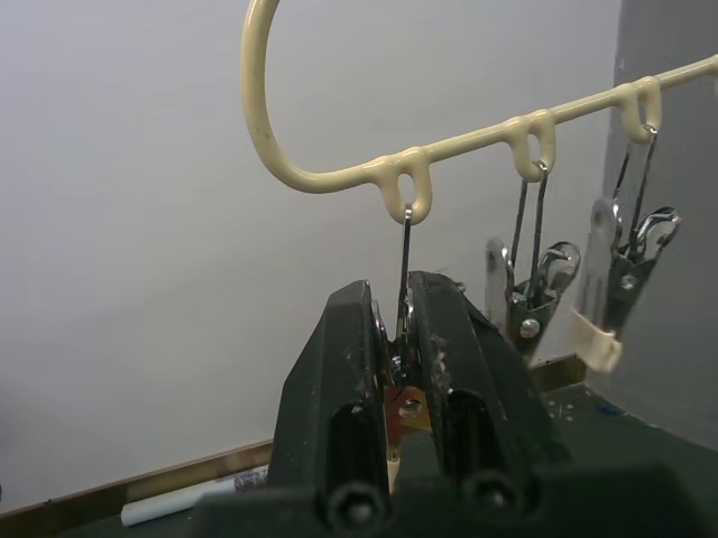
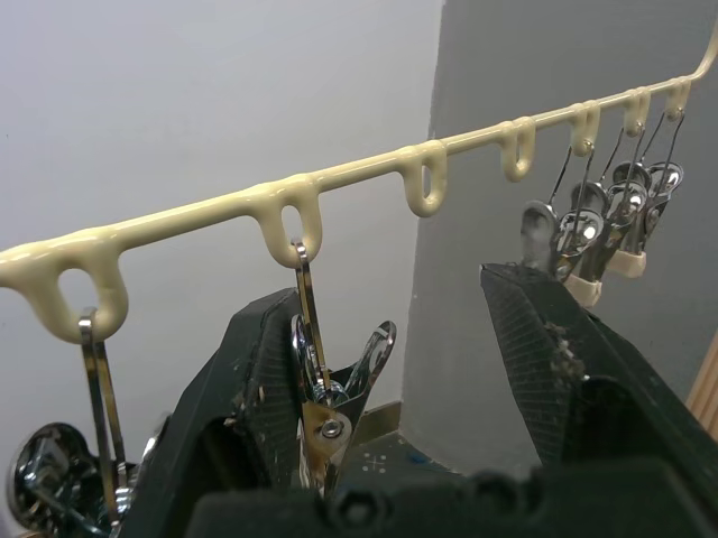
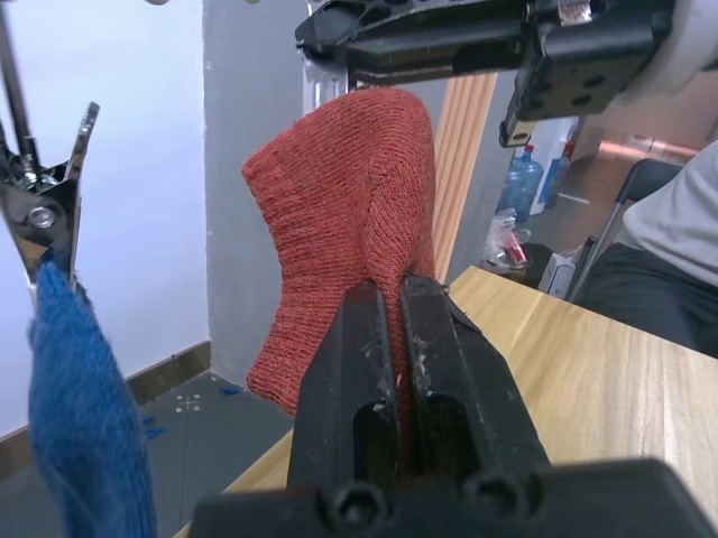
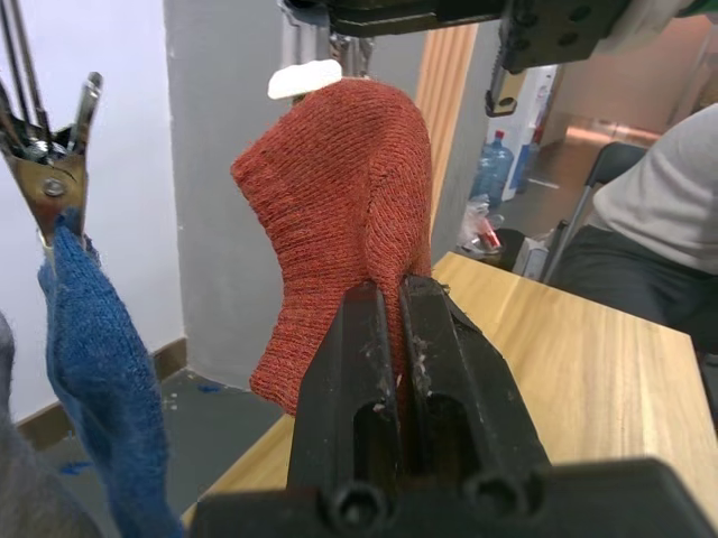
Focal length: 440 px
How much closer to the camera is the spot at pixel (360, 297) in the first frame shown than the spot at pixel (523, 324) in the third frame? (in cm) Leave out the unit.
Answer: 36.4
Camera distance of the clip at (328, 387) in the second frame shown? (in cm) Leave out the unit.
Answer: 9.1
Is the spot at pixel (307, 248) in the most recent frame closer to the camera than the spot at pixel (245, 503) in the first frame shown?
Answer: Nope
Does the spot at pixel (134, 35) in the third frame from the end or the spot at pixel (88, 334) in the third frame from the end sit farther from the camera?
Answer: spot at pixel (134, 35) in the third frame from the end
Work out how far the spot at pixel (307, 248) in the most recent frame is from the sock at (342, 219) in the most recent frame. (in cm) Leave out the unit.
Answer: 1.2
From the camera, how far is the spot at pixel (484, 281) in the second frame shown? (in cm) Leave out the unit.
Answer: 11.0
